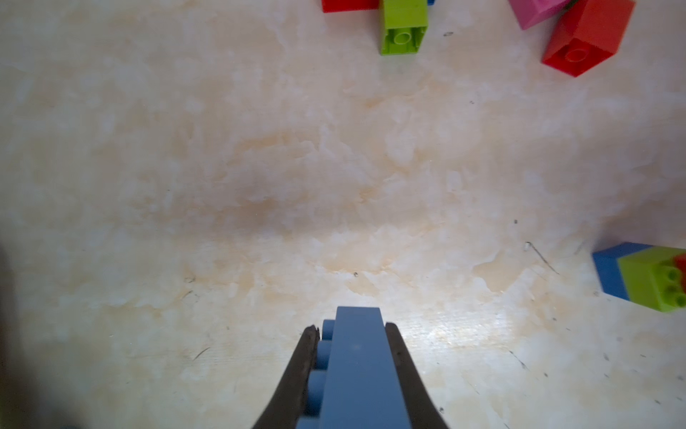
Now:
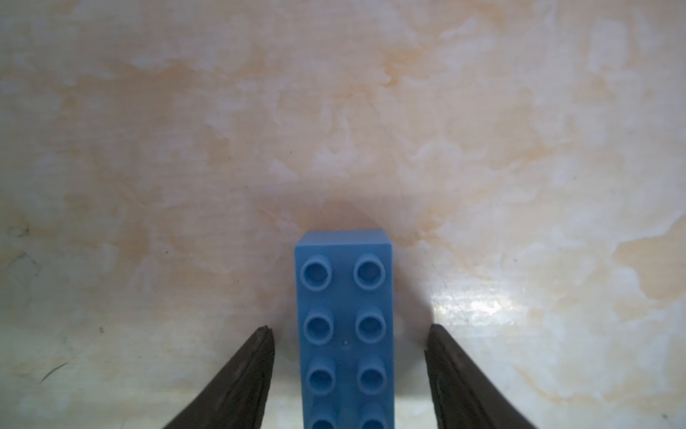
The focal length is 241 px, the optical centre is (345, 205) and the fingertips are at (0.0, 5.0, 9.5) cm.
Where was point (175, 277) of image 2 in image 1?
[266, 297]
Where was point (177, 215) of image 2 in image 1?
[268, 266]
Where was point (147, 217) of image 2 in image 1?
[253, 268]
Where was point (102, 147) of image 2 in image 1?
[233, 237]
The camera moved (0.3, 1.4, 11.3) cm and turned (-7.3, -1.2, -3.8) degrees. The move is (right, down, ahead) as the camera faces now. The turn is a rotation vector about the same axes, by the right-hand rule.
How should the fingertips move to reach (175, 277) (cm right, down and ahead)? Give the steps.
Same point in image 1: (266, 297)
Lens distortion: small
Corrected for the turn = (266, 297) rotated by (7.3, 1.2, 3.8) degrees = (270, 258)
Shift in x = 270 - 175 = 95 px
Pixels from centre = 270 - 345 = -75 px
Depth = (focal length · move right - pixels from centre · move ahead) / shift = (241 · 0.3 - (-75) · 11.3) / 95 = (72.3 - (-847.5)) / 95 = 919.8 / 95 = 9.7 cm
Right of the camera ≈ -6.9 cm
Down from the camera ≈ 2.7 cm
Offset = (right, down, depth) - fingertips = (-6.9, 2.7, 9.7) - (0.0, 5.0, 9.5) = (-6.9, -2.3, 0.2) cm
Between the fingers? no
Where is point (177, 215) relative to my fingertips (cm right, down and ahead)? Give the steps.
Same point in image 1: (268, 266)
Lens distortion: small
Corrected for the turn = (268, 266) rotated by (7.3, 1.2, 3.8) degrees = (272, 229)
Shift in x = 272 - 177 = 95 px
Pixels from centre = 272 - 345 = -73 px
Depth = (focal length · move right - pixels from centre · move ahead) / shift = (241 · 0.3 - (-73) · 11.3) / 95 = (72.3 - (-824.9)) / 95 = 897.2 / 95 = 9.4 cm
Right of the camera = (x - centre x) · depth / focal length = (177 - 345) · 9.4 / 241 = -6.6 cm
Down from the camera = (y - centre y) · depth / focal length = (215 - 205) · 9.4 / 241 = 0.4 cm
Offset = (right, down, depth) - fingertips = (-6.6, 0.4, 9.4) - (0.0, 5.0, 9.5) = (-6.6, -4.6, -0.1) cm
Between the fingers? no
